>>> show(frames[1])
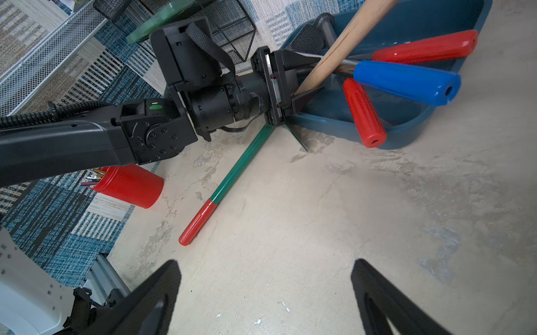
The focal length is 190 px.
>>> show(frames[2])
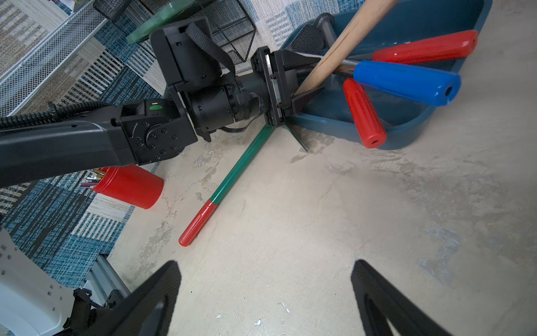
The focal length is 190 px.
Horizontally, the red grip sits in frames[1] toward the right.
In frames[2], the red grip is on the right.
